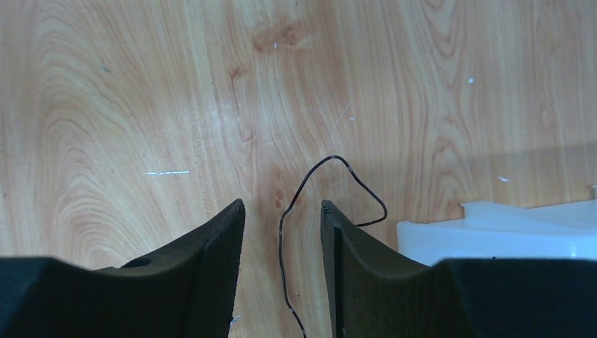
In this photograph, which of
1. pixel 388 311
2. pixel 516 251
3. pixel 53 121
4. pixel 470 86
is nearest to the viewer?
pixel 388 311

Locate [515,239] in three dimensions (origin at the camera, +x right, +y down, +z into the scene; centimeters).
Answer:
(8.7, 2.9, 11.9)

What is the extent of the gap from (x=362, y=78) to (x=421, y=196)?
78 millimetres

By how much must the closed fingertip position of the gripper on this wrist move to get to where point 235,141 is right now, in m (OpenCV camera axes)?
(-0.028, -0.034, 0.019)

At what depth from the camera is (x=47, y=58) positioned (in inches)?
6.15

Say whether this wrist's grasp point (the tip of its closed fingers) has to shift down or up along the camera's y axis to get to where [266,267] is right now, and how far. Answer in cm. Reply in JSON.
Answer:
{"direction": "down", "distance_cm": 3.7}

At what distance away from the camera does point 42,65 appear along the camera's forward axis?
156 millimetres

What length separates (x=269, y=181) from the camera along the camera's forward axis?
6.74 inches

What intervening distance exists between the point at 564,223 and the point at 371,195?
0.108m

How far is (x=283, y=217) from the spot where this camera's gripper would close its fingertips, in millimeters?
25

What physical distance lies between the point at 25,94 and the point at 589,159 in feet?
1.092

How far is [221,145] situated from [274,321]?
0.105 metres

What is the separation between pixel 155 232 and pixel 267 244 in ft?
0.202

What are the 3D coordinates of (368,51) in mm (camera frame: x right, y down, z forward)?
(42, -67, 175)

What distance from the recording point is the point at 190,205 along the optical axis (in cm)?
16.7

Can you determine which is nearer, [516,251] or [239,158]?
[516,251]

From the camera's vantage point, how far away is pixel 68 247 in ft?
0.525

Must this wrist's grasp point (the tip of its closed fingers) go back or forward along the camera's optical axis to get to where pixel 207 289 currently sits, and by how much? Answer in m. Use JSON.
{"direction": "back", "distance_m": 0.075}

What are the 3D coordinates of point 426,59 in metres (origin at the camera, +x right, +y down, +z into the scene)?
(0.078, -0.064, 0.179)

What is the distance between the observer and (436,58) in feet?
0.590

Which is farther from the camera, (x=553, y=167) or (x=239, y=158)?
(x=553, y=167)

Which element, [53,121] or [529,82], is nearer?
[53,121]

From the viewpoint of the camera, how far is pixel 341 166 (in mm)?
175

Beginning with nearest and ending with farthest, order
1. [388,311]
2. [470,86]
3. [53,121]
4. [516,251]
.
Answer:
[388,311] < [516,251] < [53,121] < [470,86]

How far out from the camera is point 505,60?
185mm

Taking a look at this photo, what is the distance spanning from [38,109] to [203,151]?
0.286 ft

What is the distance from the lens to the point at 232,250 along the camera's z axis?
104mm
